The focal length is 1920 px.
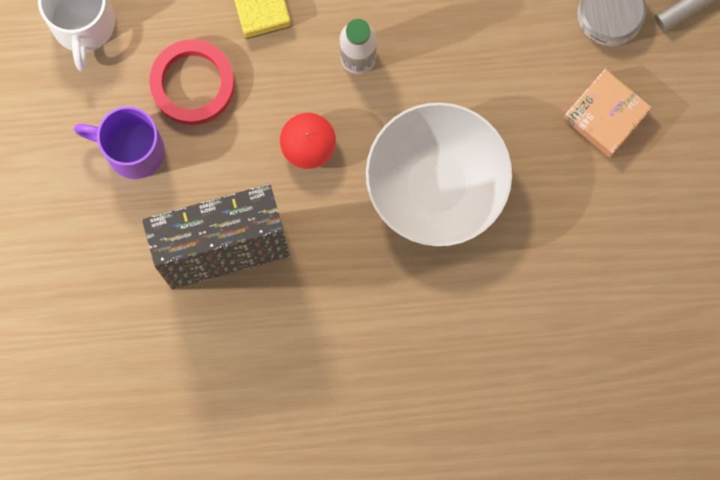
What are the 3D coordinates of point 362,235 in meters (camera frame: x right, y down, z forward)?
(0.003, -0.006, 2.433)

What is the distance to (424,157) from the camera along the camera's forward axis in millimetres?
2444

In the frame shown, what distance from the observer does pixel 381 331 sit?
7.921 feet

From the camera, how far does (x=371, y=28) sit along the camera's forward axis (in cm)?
237.4

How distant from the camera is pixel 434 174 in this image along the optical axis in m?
2.441

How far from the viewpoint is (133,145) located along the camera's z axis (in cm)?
244.8

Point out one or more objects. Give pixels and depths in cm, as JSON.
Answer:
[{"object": "mug", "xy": [79, 25], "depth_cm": 247.2}]

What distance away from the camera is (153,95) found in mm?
2437

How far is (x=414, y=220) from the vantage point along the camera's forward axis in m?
2.422

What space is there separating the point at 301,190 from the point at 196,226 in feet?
0.825

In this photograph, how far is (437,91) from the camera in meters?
2.462

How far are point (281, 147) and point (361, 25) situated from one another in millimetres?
189

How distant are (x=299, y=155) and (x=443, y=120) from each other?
188 millimetres

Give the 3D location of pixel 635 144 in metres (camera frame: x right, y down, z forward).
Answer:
(0.352, -0.122, 2.451)

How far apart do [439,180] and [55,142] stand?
49.3cm
